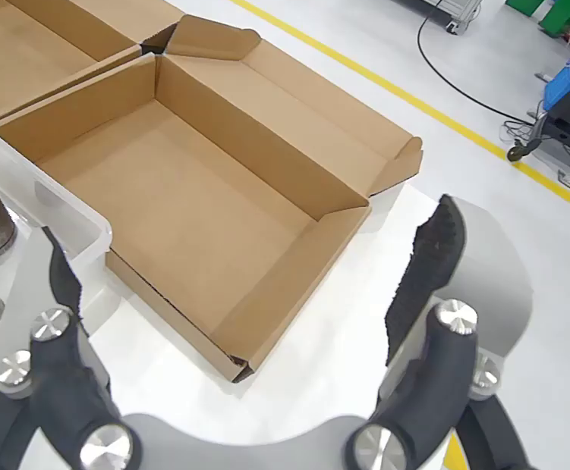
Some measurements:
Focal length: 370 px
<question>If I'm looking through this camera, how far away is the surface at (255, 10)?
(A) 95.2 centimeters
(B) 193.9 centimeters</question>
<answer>B</answer>
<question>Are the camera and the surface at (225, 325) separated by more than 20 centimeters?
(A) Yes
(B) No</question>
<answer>A</answer>
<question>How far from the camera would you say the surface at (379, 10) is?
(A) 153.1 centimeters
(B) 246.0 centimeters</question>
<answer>B</answer>
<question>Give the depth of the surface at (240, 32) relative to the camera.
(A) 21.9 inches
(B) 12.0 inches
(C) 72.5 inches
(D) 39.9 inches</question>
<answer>A</answer>
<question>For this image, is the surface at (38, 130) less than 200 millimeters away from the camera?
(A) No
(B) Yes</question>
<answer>A</answer>
